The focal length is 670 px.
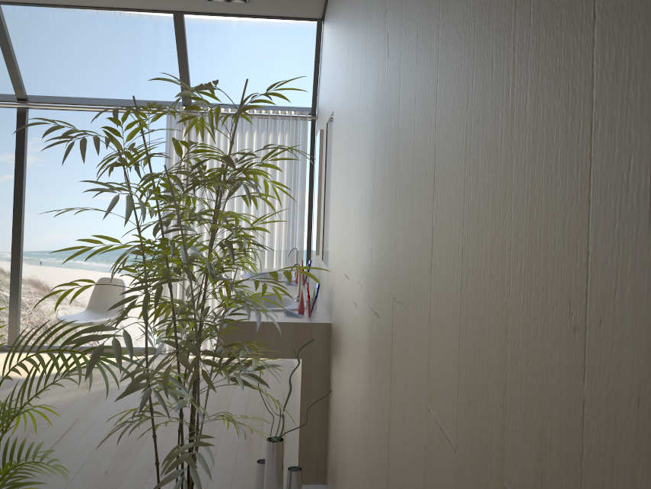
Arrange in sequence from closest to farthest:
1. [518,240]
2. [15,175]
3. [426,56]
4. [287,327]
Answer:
[518,240], [426,56], [287,327], [15,175]

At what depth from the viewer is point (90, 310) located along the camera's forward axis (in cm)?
549

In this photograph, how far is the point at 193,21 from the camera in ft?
51.3

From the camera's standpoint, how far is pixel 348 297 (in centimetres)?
244

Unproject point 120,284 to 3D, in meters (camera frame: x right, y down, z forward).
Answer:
(-1.63, 0.31, 5.44)

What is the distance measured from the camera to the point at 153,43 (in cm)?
1555

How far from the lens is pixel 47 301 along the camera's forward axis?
15.3m

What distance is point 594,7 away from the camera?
50 centimetres

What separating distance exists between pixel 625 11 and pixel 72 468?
3546 mm

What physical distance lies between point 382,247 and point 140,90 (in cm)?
1510

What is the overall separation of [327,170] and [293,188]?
1.68 m

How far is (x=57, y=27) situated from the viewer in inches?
587

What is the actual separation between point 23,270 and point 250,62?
6.94m

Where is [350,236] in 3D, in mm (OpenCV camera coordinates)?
(90, -29, 2414)

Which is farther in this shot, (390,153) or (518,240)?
(390,153)

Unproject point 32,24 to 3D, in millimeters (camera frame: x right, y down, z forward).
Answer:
(-6493, -4860, 14691)

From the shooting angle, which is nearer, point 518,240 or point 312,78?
point 518,240

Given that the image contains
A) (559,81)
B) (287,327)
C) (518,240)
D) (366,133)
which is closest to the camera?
(559,81)

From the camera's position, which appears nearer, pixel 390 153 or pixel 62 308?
pixel 390 153

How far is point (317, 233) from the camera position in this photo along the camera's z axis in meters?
4.65

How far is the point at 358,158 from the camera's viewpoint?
2225 mm

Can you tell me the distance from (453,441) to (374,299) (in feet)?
2.69

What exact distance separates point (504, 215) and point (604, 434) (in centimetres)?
28
